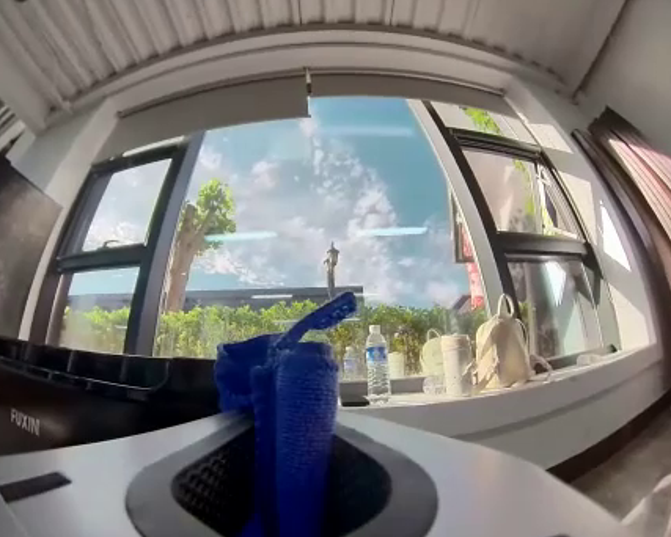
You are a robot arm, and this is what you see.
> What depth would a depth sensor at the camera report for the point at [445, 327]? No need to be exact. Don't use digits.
one hundred nine centimetres
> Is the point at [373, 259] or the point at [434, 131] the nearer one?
the point at [373, 259]
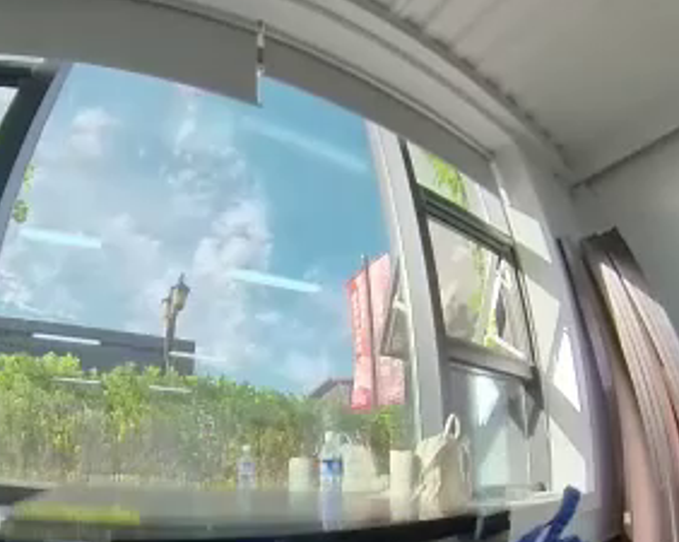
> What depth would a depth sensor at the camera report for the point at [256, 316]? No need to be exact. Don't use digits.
one hundred twenty-seven centimetres
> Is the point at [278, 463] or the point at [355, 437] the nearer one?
the point at [278, 463]
